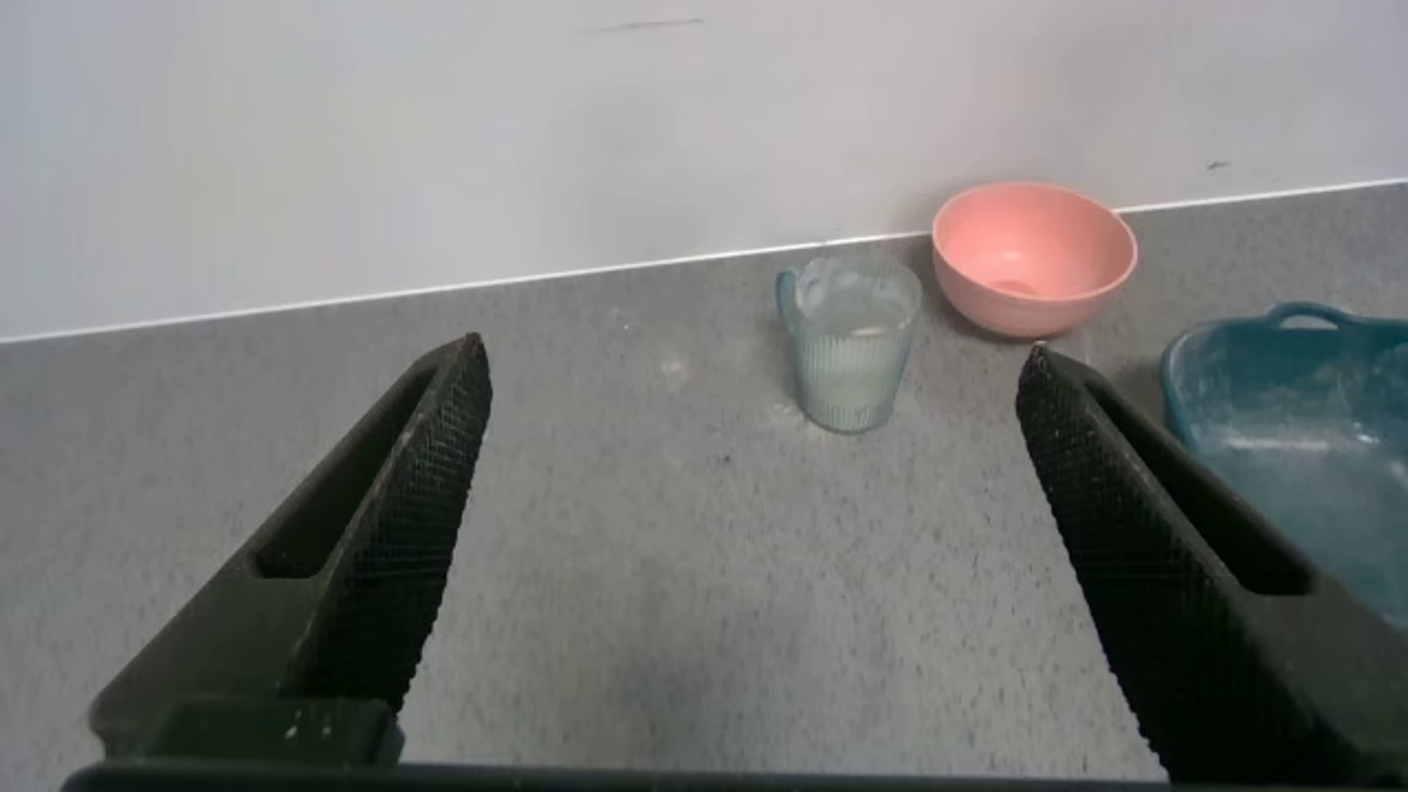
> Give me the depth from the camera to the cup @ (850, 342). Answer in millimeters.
I'd estimate 452 millimeters.
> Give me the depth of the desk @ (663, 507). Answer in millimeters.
I'd estimate 498 millimeters.
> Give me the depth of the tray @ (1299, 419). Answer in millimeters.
I'd estimate 475 millimeters.
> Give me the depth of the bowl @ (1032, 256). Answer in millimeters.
I'd estimate 586 millimeters.
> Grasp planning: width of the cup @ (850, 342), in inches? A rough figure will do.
3 inches
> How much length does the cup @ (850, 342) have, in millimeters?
close to 125 millimeters
